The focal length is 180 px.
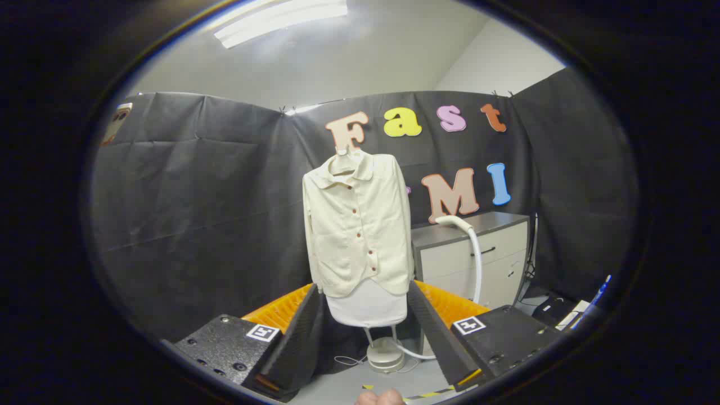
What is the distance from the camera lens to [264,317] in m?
0.09

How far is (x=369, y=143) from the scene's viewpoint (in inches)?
41.74

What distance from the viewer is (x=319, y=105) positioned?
3.557 feet

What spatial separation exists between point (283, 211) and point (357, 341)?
3.444 feet

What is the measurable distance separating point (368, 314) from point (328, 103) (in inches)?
56.83

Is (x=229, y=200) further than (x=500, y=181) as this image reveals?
No

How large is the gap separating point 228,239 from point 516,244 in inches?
46.37

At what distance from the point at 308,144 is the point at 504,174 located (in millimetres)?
1331

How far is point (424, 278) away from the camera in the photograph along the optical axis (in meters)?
0.62

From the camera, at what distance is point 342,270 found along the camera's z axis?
69.2cm

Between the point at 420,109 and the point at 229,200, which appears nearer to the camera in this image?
the point at 229,200

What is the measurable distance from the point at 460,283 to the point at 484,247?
0.613 ft

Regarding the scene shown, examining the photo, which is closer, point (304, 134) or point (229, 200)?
point (229, 200)

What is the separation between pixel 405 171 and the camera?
1.04m

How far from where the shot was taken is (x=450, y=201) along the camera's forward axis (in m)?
1.02

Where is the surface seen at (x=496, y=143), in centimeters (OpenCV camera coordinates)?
(93.8, -53.8, 96.0)

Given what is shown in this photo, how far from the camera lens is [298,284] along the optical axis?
0.81 meters

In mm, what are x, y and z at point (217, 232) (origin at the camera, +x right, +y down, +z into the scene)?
(-563, 100, 545)

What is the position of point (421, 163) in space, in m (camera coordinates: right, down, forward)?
(0.343, -0.314, 1.031)

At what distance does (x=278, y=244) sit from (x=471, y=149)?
4.219 feet

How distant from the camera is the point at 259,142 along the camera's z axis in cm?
80.6
